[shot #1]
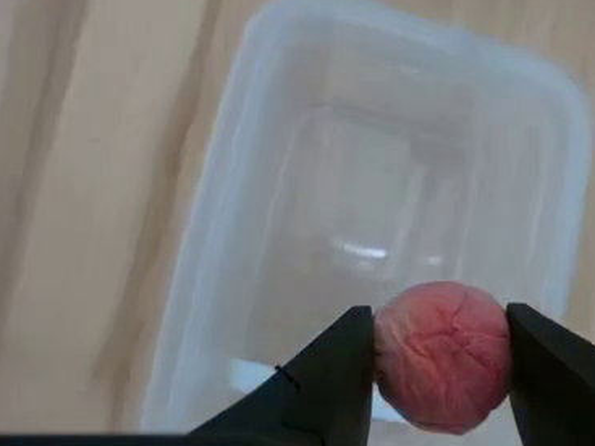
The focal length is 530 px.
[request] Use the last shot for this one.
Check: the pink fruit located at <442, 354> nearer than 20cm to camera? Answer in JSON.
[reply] {"estimate": true}
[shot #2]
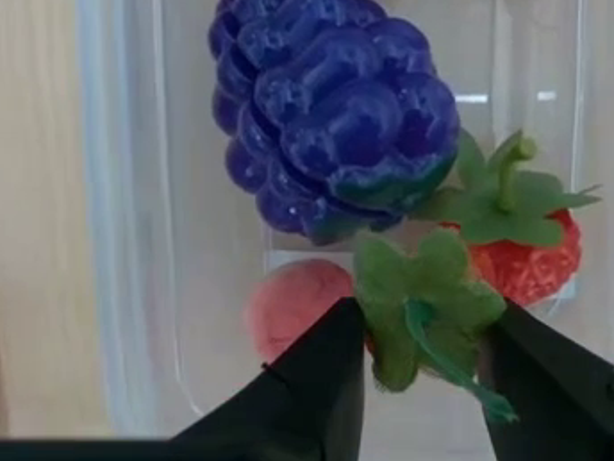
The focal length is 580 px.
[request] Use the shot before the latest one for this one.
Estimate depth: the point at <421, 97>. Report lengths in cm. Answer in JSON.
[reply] {"estimate_cm": 22.0}
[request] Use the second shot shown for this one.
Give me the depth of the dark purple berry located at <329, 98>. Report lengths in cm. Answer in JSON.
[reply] {"estimate_cm": 10.5}
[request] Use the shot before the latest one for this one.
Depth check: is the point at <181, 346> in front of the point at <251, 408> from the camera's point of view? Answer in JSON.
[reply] {"estimate": false}
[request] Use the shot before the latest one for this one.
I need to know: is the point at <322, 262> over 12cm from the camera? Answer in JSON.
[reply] {"estimate": true}
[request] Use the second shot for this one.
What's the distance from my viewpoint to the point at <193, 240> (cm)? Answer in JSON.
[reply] {"estimate_cm": 16.2}
